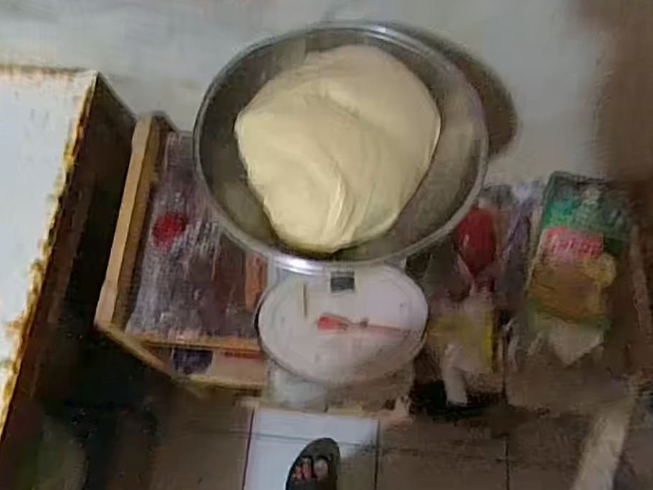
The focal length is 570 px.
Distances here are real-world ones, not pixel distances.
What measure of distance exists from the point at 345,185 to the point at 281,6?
27.3cm

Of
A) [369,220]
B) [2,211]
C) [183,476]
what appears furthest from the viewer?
[183,476]

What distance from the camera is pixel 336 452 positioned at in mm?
1304

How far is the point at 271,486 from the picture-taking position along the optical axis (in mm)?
1303

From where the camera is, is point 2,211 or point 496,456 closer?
point 2,211

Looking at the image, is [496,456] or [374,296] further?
[496,456]

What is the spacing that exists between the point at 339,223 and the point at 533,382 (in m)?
0.49

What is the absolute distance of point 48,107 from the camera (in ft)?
2.40

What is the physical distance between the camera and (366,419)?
1323 millimetres

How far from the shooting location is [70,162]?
2.343ft

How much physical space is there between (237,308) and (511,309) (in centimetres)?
38.4

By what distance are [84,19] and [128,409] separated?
0.82 meters

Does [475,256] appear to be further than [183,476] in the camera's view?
No

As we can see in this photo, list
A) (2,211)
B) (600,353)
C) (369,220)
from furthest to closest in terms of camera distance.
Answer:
(600,353) → (2,211) → (369,220)

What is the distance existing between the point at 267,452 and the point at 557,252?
32.78 inches

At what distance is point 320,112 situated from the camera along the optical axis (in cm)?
47.1

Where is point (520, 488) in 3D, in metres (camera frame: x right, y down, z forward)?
(0.430, 0.539, 1.265)

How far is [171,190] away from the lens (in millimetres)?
799

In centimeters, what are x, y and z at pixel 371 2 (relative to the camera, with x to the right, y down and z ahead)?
(4.6, -25.0, 59.7)

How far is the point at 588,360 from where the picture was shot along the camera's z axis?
801mm

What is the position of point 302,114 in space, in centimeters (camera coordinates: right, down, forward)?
(-1.9, -10.6, 46.8)

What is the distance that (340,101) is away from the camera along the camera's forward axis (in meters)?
0.48

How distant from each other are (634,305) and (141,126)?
72.4 cm
